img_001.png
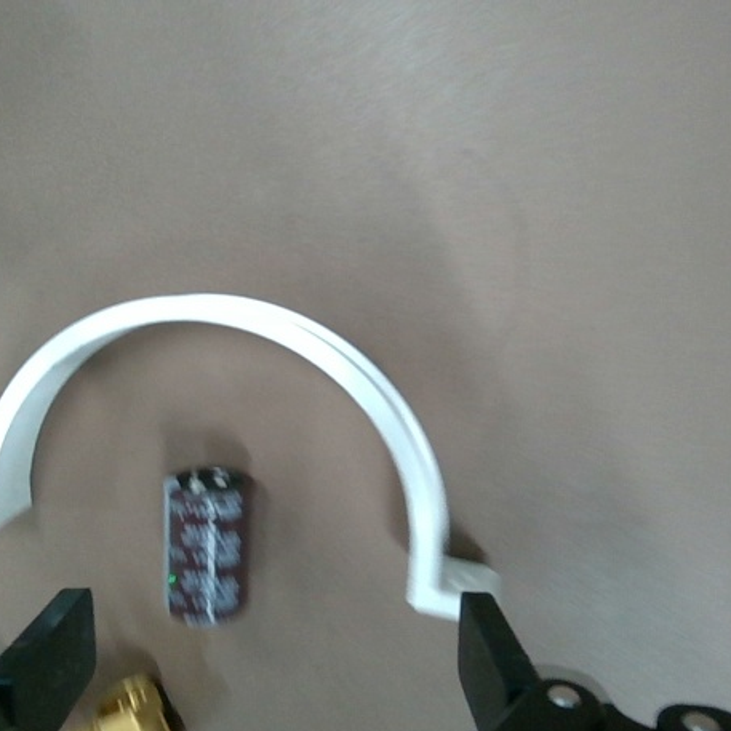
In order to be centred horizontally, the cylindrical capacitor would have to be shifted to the right.
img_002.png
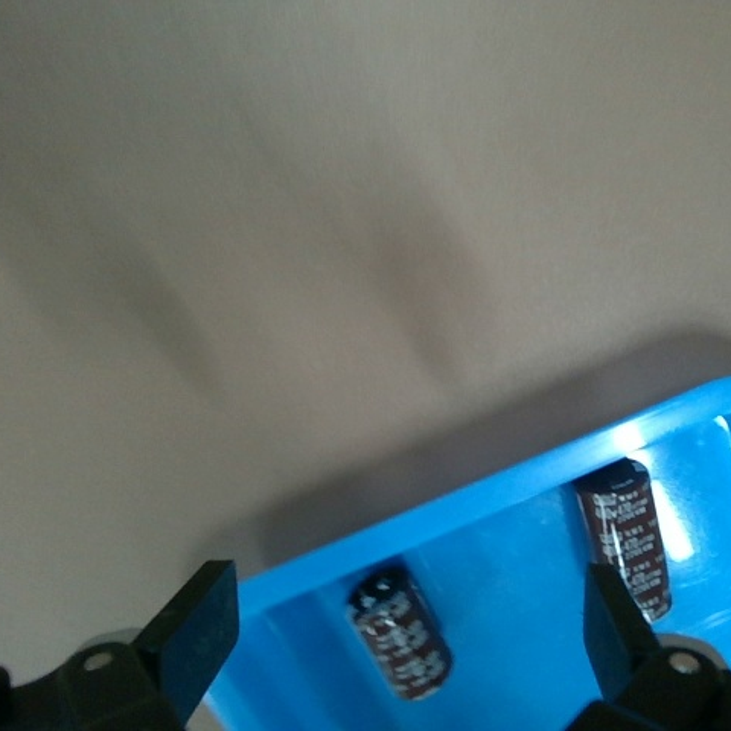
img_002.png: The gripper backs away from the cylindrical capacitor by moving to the left.
